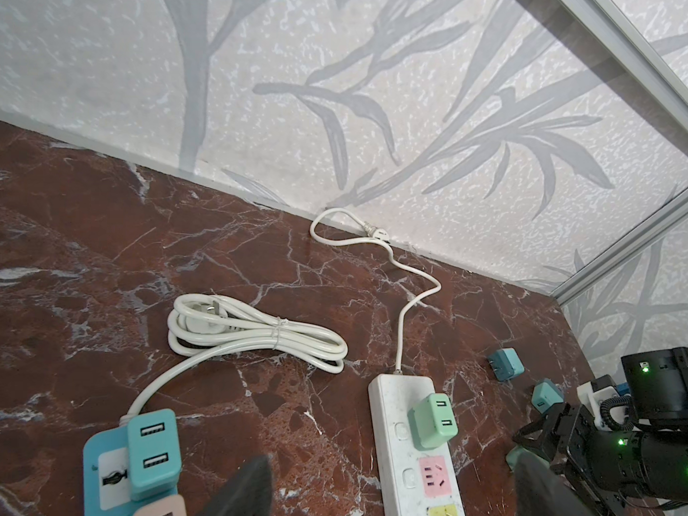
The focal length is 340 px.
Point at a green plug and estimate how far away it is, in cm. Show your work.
Position in the image: (433, 423)
Edge pixels: (410, 427), (453, 414)
Size in pixels = √((453 - 410)² + (427 - 414)²) = 45 px
Physical size ≈ 4.8 cm
Depth = focal length × physical size / size in pixels = 340 × 4.8 / 45 = 36.3 cm
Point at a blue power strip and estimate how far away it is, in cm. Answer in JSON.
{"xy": [110, 506], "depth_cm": 21.7}
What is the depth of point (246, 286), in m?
0.40
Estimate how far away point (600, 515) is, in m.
0.37
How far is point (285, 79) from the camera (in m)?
0.41
